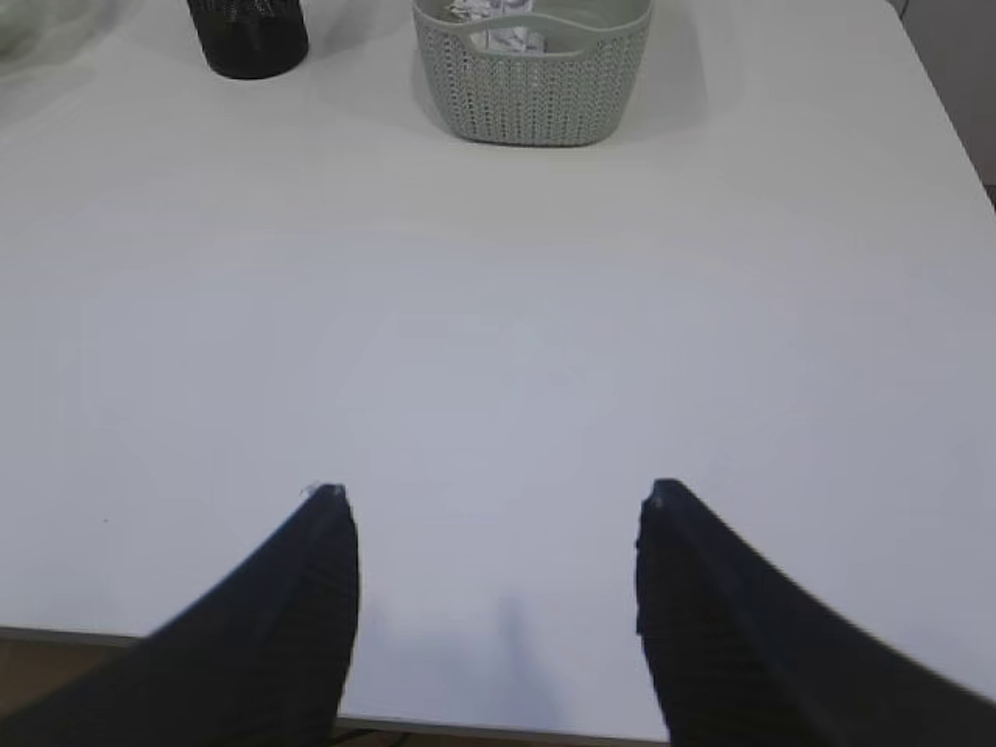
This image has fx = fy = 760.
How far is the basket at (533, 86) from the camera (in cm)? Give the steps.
True span ~ 13.6 cm
Edges: (425, 73), (637, 73)
Span in the image = 637 - 425 = 212 px
Depth = focal length * true span / span in the image = 760 * 13.6 / 212 = 48.8 cm
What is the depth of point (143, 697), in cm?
6.7
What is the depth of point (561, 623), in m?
0.323
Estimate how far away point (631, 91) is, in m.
0.506
